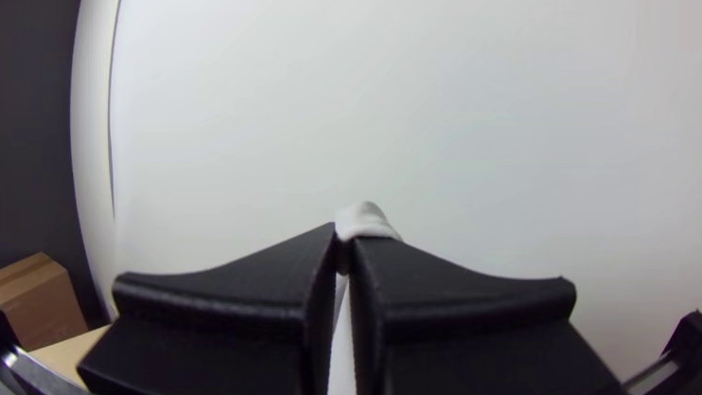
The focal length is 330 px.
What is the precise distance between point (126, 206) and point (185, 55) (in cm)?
49.6

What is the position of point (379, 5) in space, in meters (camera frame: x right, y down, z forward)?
(0.034, -0.217, 0.323)

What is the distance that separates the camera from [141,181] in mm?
659

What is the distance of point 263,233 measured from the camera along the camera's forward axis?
473mm

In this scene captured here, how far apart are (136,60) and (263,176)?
1.658ft

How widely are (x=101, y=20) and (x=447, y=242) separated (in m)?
1.182

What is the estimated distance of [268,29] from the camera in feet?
1.316

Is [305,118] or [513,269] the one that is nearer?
[513,269]

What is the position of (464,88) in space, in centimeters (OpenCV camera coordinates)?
(11.7, -10.8, 30.5)

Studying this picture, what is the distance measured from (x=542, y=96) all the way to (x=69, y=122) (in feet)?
5.307

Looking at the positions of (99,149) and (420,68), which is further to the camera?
(99,149)

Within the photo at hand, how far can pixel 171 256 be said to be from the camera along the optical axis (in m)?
0.637

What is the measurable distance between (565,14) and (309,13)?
30.9 cm

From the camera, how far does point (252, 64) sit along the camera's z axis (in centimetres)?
42.5

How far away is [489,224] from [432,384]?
31.8 cm

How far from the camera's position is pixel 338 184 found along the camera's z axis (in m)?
0.396

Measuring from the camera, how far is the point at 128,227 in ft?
2.496

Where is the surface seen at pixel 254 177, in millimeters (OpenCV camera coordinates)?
(-139, -27, 459)

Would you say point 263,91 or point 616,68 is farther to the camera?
point 263,91

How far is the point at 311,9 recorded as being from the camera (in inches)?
14.31

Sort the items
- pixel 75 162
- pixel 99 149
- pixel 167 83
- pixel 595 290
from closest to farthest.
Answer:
pixel 595 290, pixel 167 83, pixel 99 149, pixel 75 162

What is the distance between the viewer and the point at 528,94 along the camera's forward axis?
0.276m

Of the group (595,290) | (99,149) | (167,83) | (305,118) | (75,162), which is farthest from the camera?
(75,162)
